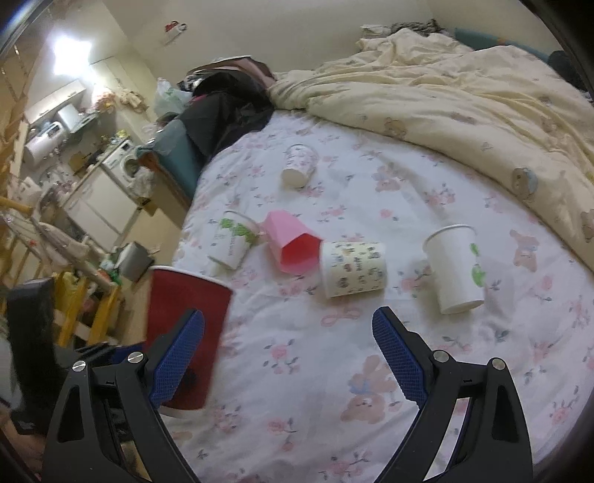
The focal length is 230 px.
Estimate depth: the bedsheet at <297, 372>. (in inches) 9.3
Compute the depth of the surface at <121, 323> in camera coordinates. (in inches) 48.5
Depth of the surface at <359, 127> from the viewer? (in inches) 19.4
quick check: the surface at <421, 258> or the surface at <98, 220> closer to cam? surface at <421, 258>
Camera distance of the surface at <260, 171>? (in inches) 21.4
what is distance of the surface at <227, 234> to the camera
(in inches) 13.8
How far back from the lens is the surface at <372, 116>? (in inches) 16.7
